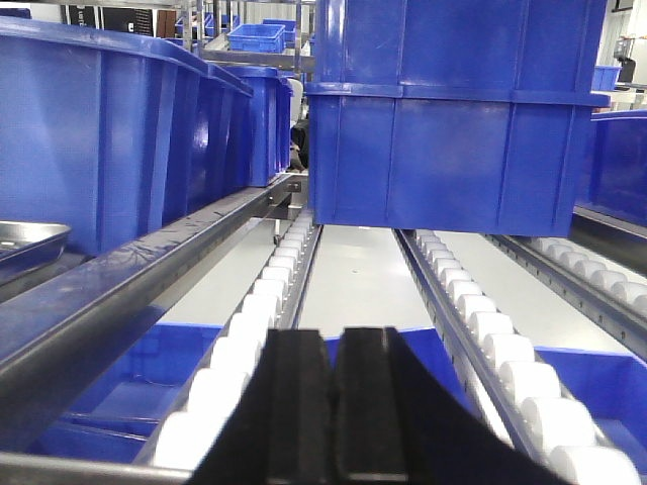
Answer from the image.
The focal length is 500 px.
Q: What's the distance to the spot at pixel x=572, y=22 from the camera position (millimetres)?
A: 561
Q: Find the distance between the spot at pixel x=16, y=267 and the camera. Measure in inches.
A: 12.6
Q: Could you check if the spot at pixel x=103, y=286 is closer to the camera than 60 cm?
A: Yes
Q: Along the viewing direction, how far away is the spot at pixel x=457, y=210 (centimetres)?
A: 62.0
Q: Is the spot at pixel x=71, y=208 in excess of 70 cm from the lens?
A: No
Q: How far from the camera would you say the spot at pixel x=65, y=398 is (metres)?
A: 0.248
